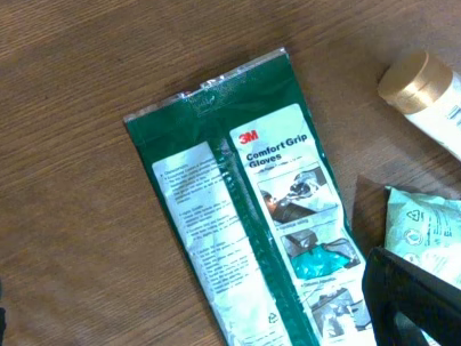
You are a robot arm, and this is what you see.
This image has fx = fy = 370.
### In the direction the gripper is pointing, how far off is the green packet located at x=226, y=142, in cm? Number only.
20.1

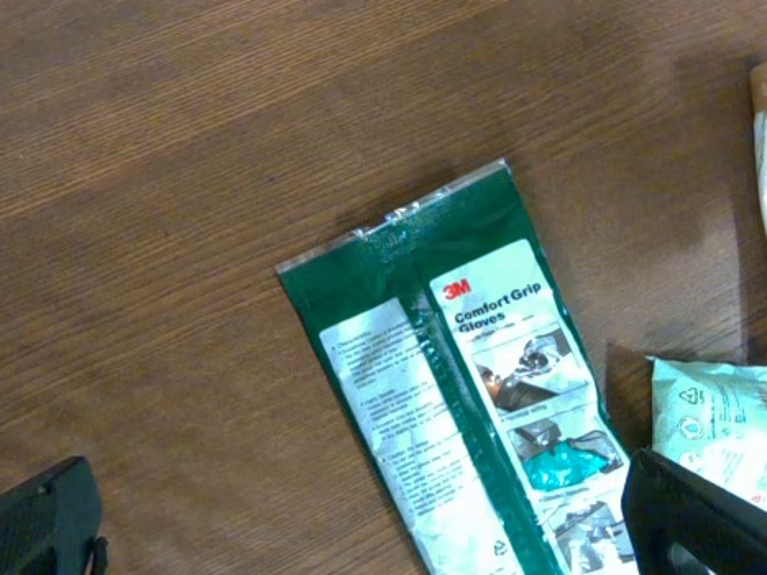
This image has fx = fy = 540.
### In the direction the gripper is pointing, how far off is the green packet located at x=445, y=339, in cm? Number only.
18.9

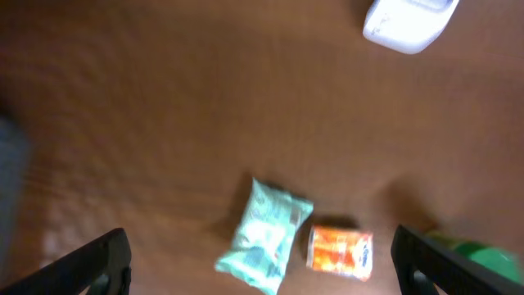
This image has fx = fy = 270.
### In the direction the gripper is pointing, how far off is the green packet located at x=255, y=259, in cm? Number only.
16.0

